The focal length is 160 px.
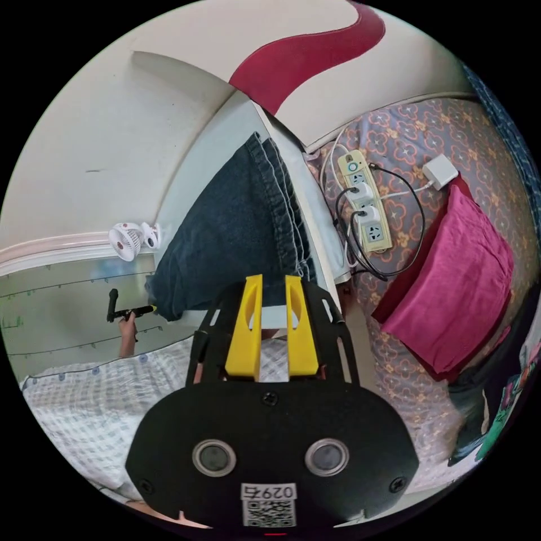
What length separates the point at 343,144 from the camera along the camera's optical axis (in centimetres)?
36.0

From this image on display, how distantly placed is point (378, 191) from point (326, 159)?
0.674ft

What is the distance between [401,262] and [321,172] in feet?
1.236

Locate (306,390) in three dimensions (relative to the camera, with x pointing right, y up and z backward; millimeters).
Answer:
(13, -41, -46)

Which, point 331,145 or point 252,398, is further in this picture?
point 331,145

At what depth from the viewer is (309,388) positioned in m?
0.047

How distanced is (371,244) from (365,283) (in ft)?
0.415

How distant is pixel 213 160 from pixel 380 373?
906 mm

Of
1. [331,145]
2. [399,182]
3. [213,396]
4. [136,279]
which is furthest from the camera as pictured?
[136,279]

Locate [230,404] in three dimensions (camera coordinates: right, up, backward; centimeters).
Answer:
(-1.4, -4.4, -4.2)

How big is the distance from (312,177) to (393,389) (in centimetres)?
82.5

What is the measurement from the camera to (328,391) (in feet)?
0.149

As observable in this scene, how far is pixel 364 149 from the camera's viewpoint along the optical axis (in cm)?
32.4

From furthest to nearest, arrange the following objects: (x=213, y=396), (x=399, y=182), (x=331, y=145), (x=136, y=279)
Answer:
(x=136, y=279)
(x=331, y=145)
(x=399, y=182)
(x=213, y=396)

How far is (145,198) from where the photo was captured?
0.589m

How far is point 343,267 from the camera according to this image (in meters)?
0.417

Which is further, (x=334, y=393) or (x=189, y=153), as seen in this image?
(x=189, y=153)

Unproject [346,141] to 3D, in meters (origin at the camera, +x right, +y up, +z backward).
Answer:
(0.231, 0.410, -0.352)

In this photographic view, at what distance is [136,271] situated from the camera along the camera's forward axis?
829 mm

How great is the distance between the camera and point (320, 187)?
18.61 inches

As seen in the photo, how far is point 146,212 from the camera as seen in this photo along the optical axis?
0.690 meters
